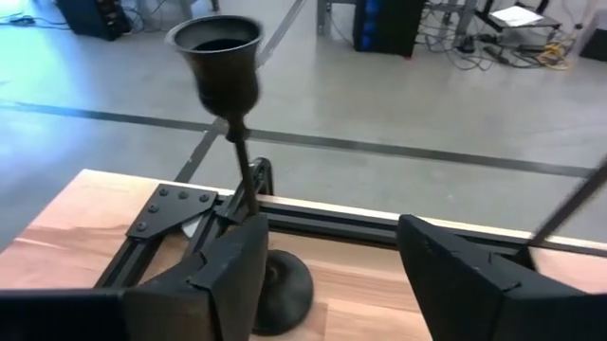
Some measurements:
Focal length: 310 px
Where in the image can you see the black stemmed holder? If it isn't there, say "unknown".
x=228, y=85
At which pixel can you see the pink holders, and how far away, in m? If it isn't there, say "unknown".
unknown
